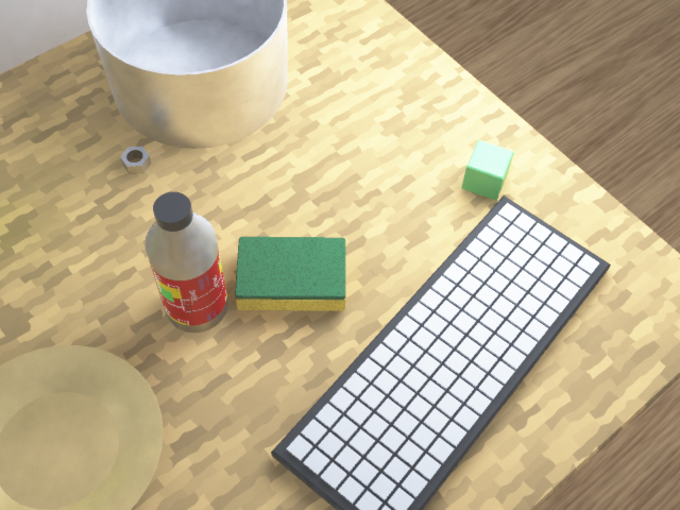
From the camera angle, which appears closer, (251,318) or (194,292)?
(194,292)

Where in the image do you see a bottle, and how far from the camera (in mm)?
(186, 265), 719 mm

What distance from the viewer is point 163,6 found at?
0.999m

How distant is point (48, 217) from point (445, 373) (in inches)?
16.80

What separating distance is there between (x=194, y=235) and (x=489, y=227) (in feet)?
1.023

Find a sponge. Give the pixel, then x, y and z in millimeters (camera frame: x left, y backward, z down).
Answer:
(291, 273), at (46, -819, 18)

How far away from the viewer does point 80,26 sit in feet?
4.019

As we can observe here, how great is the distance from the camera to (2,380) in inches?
30.43

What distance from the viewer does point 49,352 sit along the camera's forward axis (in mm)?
785

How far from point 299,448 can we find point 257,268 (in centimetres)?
17.8

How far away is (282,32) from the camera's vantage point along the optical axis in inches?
34.79

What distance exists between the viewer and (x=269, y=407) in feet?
2.556

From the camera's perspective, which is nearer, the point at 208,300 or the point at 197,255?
the point at 197,255

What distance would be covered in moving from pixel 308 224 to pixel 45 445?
32.2cm

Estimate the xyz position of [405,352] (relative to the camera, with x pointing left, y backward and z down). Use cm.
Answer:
(-6.0, -79.1, 8.9)

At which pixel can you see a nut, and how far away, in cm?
(135,154), 91.9 cm

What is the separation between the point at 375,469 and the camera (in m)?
0.733

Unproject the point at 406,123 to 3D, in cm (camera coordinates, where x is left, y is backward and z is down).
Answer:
(-7.4, -95.7, -14.6)

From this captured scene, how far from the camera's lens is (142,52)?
3.278 feet

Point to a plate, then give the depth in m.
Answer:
(53, 435), 0.759 m
